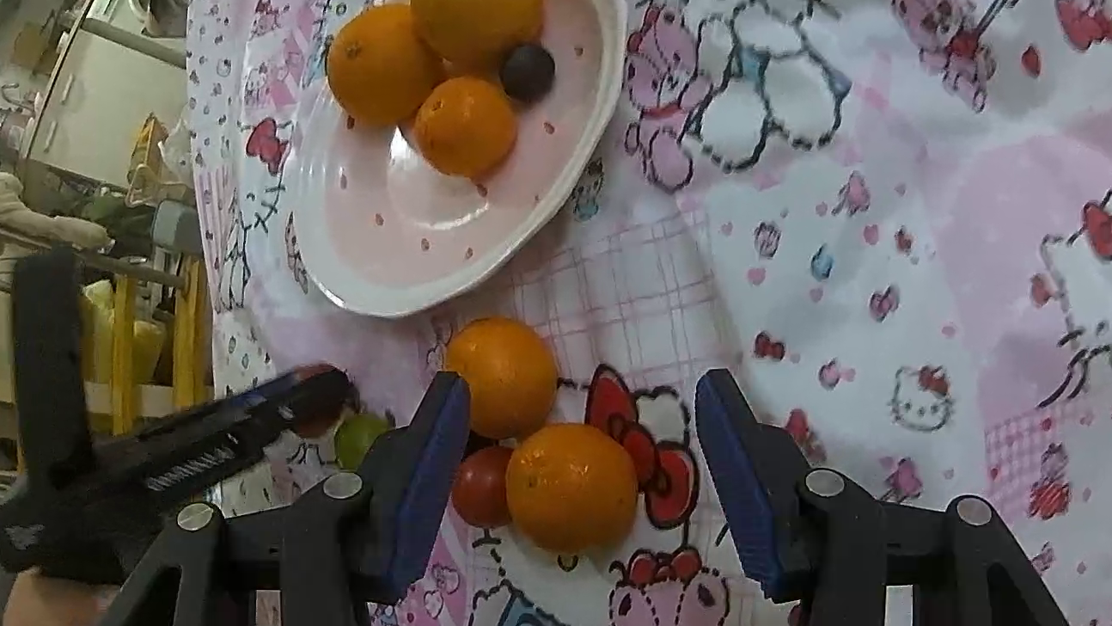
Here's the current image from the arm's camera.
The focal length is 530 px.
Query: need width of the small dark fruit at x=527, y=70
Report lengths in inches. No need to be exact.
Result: For the small dark fruit at x=527, y=70, the width is 1in.
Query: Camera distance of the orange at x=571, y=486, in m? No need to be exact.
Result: Seen from the camera, the orange at x=571, y=486 lies at a depth of 0.15m.
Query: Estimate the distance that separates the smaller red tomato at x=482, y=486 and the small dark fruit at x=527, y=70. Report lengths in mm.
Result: Measured in 3D, the distance from the smaller red tomato at x=482, y=486 to the small dark fruit at x=527, y=70 is 165mm.
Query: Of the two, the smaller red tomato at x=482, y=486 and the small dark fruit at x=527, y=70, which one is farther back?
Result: Seen from the camera, of the smaller red tomato at x=482, y=486 and the small dark fruit at x=527, y=70 the further one is the small dark fruit.
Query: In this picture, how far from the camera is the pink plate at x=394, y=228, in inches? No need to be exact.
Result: The pink plate at x=394, y=228 has a depth from the camera of 10in.
